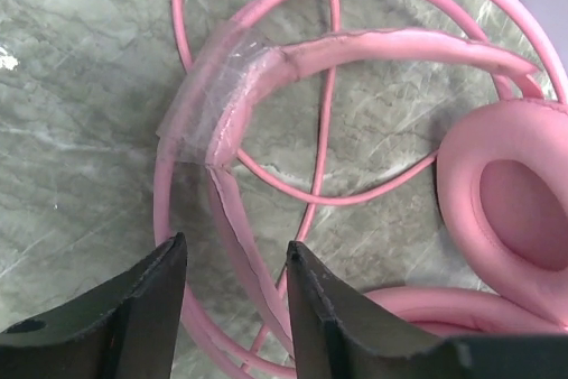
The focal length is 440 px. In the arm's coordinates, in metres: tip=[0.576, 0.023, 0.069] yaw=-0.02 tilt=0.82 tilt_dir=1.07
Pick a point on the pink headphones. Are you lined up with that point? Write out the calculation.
Pink headphones: pixel (524, 170)
Where the gripper would land if it went straight down: (190, 219)
Error right in the picture ~ 0.126 m
Error up in the picture ~ 0.024 m
Picture right, in the arm's axes = (cos(yaw), sin(yaw)) = (cos(-0.02), sin(-0.02)) = (1.000, -0.020)
Picture up, in the arm's axes = (-sin(yaw), cos(yaw)) = (0.020, 1.000)
Move = error right * picture right + error up * picture up = 0.126 * (1.000, -0.020) + 0.024 * (0.020, 1.000) = (0.126, 0.021) m
New position = tip + move = (0.576, 0.023) + (0.126, 0.021) = (0.702, 0.044) m
Distance to move = sqrt(0.126**2 + 0.021**2) = 0.128 m
Lined up (within 0.02 m)? 0.128 >= 0.02, so no
